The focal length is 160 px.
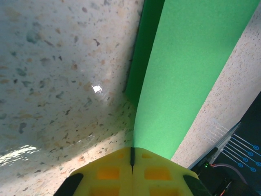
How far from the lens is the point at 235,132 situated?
0.653 meters

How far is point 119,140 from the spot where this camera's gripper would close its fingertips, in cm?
1.9

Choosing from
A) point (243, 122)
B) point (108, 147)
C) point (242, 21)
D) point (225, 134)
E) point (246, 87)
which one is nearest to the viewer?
point (108, 147)

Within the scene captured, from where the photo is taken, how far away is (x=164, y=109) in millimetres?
123

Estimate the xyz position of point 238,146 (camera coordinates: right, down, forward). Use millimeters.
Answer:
(451, 204, 656)

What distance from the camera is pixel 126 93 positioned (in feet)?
0.284

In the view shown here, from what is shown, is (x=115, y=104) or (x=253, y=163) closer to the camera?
(x=115, y=104)

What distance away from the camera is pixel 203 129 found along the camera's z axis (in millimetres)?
265

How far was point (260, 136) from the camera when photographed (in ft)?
1.937

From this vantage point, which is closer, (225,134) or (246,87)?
(246,87)

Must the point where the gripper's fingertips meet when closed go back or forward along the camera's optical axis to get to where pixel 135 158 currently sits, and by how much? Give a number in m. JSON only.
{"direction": "back", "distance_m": 0.019}

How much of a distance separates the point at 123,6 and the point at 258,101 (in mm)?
695

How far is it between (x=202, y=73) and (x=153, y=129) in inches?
2.58

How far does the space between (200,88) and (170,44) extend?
0.271 ft

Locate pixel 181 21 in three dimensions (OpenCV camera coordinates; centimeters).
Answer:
(2.6, -3.9, 8.2)

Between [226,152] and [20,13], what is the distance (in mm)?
840

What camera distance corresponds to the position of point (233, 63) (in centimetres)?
18.3

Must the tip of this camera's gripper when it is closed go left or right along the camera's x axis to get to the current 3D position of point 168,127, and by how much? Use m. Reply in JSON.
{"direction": "right", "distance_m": 0.035}

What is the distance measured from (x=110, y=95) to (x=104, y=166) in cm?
3.3

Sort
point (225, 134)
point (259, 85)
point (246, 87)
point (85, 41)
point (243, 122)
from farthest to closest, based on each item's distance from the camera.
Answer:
1. point (243, 122)
2. point (225, 134)
3. point (259, 85)
4. point (246, 87)
5. point (85, 41)

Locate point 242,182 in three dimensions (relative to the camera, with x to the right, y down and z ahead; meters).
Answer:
(0.271, 0.205, 0.381)

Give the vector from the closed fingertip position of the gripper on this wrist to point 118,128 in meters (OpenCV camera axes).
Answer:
(-0.009, -0.015, 0.007)

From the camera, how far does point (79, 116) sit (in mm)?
75

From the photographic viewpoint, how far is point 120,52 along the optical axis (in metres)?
0.071

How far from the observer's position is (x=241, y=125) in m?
0.630

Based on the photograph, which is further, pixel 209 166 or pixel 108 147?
pixel 209 166

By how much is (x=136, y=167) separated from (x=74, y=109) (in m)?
0.037
